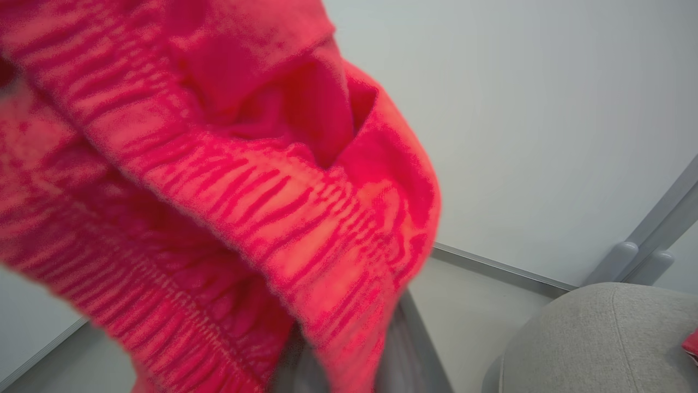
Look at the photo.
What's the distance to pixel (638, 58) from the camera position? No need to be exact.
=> 36 centimeters
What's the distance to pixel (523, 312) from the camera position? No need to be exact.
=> 62 centimeters
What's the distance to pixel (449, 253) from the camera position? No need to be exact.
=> 72 centimeters
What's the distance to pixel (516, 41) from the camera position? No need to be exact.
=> 41 centimeters
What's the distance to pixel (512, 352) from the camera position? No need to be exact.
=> 39 centimeters
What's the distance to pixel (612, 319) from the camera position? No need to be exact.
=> 28 centimeters
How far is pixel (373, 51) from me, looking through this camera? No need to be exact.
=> 50 centimeters
